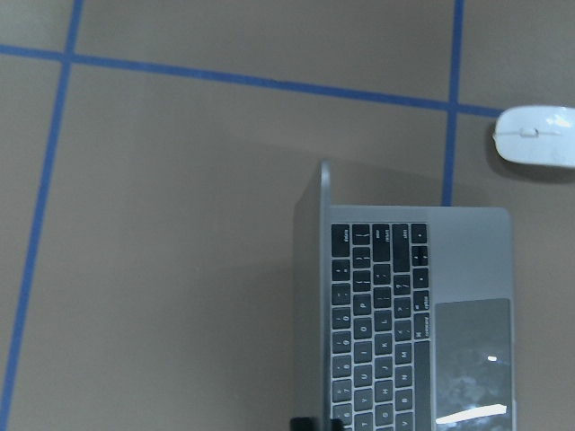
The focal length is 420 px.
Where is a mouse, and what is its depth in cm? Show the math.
Position in the image: (534, 135)
Edges: (533, 164), (536, 105)
Size in pixels = √((536 - 533)² + (164 - 105)²) = 59 px
True size ≈ 5.8 cm
Depth = focal length × true size / size in pixels = 420 × 5.8 / 59 = 41.3 cm
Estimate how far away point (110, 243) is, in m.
0.407
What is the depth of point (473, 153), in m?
0.421
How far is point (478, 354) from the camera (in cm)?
38.0
